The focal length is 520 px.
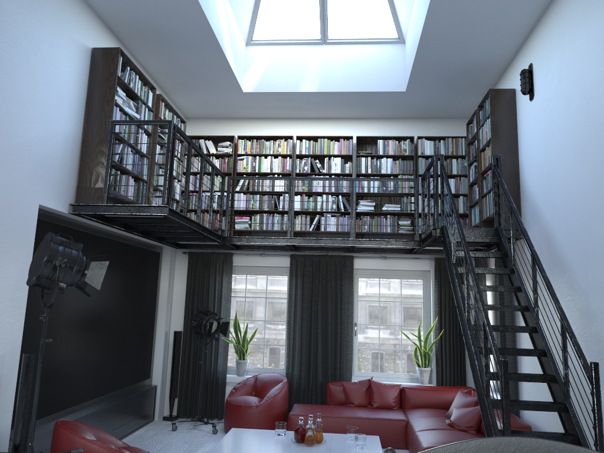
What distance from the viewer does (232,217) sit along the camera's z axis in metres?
7.87

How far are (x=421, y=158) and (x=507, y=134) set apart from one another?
1.89 meters

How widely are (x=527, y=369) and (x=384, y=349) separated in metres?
2.46

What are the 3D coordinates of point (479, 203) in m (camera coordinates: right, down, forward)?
(2.16, -0.03, 6.37)

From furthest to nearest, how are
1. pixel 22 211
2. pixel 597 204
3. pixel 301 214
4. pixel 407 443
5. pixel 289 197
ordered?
pixel 301 214 > pixel 289 197 > pixel 407 443 > pixel 22 211 > pixel 597 204

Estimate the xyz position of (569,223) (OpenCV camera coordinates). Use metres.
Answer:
(2.27, 0.16, 4.44)

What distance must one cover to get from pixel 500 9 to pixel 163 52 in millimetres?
3728

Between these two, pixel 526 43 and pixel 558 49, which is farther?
pixel 526 43

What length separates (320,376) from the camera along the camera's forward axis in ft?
24.1

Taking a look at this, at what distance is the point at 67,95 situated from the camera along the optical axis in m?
4.85

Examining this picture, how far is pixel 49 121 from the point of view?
4567 millimetres

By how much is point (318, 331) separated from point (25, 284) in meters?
4.21

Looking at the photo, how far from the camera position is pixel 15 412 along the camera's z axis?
434 centimetres

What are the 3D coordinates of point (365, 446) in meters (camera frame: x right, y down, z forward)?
(0.64, 2.44, 5.29)

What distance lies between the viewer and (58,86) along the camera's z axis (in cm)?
471

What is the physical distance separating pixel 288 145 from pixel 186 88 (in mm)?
1699

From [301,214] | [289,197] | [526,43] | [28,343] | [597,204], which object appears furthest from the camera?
[301,214]

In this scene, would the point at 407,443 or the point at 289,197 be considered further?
the point at 289,197

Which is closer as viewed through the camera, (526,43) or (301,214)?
(526,43)

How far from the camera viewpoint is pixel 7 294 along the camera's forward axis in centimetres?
404

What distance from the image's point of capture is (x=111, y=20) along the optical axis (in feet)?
18.0

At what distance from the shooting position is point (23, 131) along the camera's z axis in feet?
13.8

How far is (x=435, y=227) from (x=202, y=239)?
312 centimetres
